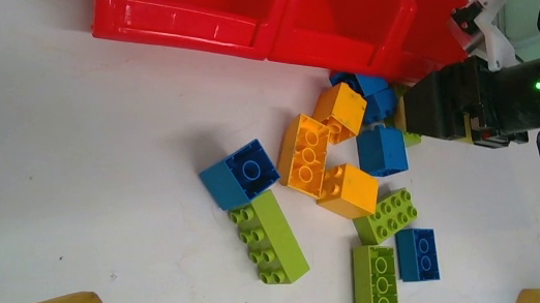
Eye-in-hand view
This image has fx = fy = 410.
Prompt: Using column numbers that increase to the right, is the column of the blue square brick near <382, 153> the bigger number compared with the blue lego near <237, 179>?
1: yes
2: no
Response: 1

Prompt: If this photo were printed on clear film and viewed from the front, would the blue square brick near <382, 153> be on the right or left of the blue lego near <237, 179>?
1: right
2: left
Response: 1

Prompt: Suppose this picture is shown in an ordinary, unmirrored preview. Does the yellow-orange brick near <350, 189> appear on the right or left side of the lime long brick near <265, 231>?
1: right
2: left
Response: 1

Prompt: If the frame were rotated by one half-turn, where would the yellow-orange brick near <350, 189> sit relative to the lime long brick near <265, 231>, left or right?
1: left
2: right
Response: 1

